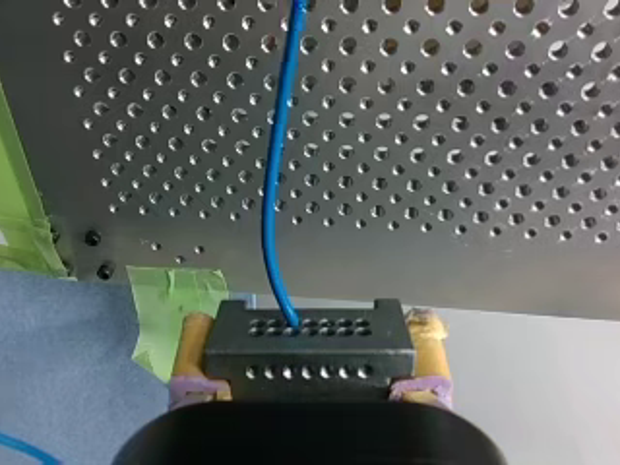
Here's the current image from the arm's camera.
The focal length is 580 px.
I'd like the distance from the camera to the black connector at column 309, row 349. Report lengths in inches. 4.2 in.
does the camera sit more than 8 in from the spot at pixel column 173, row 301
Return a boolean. True
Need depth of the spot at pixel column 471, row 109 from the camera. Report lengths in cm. 30.6 cm.
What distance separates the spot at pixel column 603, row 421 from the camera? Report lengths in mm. 451 mm.
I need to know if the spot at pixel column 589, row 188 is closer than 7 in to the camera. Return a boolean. False
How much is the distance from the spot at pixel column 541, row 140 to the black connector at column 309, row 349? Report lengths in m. 0.248 m.
